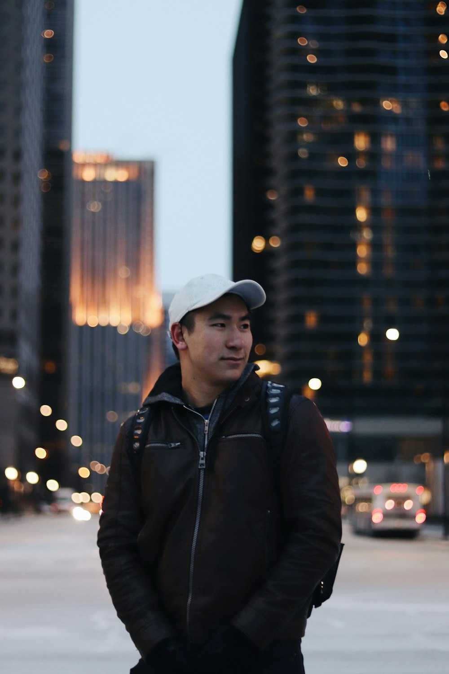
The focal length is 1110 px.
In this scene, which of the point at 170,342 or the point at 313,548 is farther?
the point at 170,342

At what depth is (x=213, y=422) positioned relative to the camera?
145 inches

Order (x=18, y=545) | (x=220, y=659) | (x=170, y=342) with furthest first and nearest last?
(x=18, y=545)
(x=170, y=342)
(x=220, y=659)

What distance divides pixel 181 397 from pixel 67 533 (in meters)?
46.1

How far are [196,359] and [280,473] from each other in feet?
1.63

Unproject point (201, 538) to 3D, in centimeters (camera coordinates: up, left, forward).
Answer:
(-63, 7, 352)

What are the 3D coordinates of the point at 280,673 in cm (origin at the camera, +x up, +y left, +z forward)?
(-107, -18, 355)

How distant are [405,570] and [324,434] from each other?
20.3m

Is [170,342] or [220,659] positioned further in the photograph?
[170,342]

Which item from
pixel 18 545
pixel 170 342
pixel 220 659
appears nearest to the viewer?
pixel 220 659

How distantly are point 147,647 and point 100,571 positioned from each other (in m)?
19.1

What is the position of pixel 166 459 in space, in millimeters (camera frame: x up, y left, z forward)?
(-403, 191, 3670)

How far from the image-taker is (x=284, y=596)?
3422 mm

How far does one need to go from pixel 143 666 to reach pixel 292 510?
72 cm

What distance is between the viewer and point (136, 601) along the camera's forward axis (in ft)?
11.7

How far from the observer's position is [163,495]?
3631 millimetres

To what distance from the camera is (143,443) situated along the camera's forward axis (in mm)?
3775

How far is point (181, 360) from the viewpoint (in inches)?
156

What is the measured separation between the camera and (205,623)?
3.47m

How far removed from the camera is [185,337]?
388 centimetres

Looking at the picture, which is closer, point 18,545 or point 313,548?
point 313,548

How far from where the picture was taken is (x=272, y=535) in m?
3.57

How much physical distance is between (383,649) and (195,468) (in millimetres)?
8062
